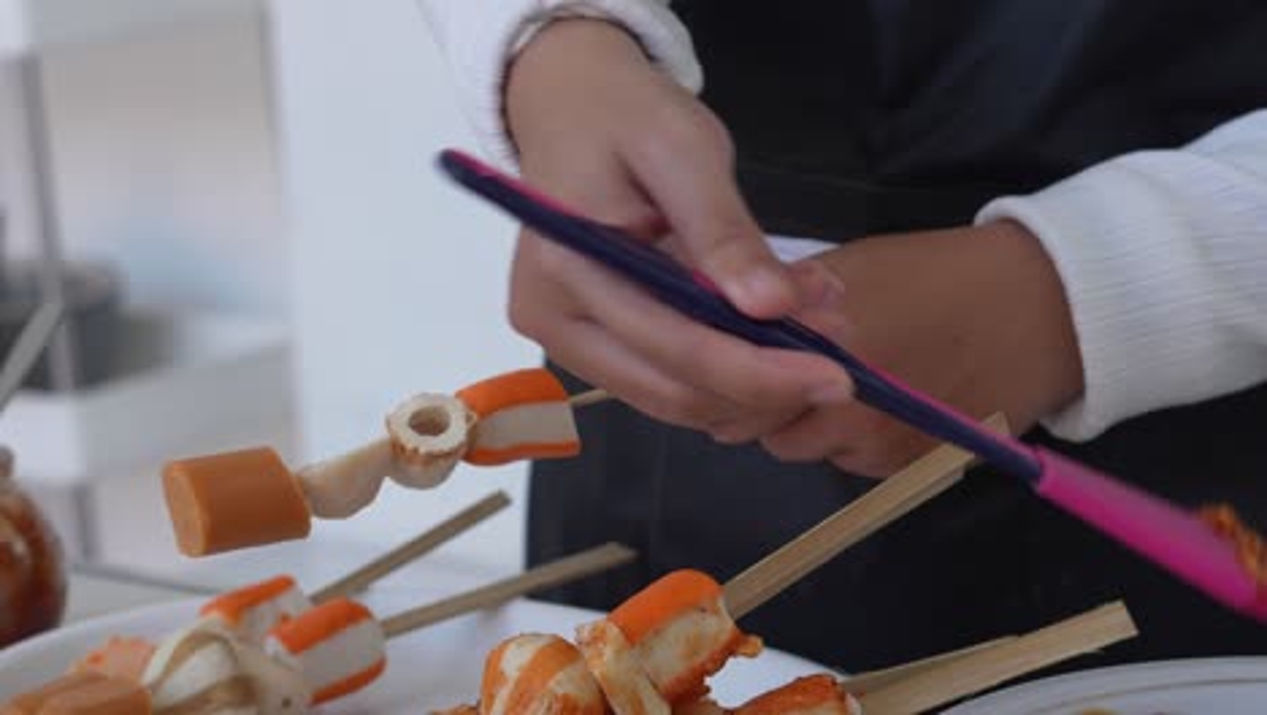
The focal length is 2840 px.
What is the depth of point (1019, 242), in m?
0.867
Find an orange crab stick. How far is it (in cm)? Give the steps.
Location: (521, 418)
Opposite edges: (467, 407), (575, 421)
Apparent size = √((575 - 467)² + (421 - 407)²) = 109 px
Physical size ≈ 3.3 cm
Distance = focal length × physical size / apparent size = 2840 × 3.3 / 109 = 86.0 cm
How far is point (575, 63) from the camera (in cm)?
82.5
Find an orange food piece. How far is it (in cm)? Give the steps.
Location: (234, 502)
Opposite edges: (166, 496), (307, 505)
Apparent size = √((307 - 166)² + (505 - 496)²) = 141 px
Physical size ≈ 4.0 cm
Distance = focal length × physical size / apparent size = 2840 × 4.0 / 141 = 80.6 cm
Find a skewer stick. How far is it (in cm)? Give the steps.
Location: (851, 524)
Opposite edges: (726, 605), (1005, 423)
Apparent size = √((1005 - 726)² + (605 - 423)²) = 333 px
Physical size ≈ 9.4 cm
Distance = focal length × physical size / apparent size = 2840 × 9.4 / 333 = 80.2 cm
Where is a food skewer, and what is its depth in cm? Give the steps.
Location: (285, 594)
Opposite edges: (85, 670), (507, 502)
Apparent size = √((507 - 85)² + (670 - 502)²) = 454 px
Physical size ≈ 14.4 cm
Distance = focal length × physical size / apparent size = 2840 × 14.4 / 454 = 90.1 cm
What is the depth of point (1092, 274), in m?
0.861
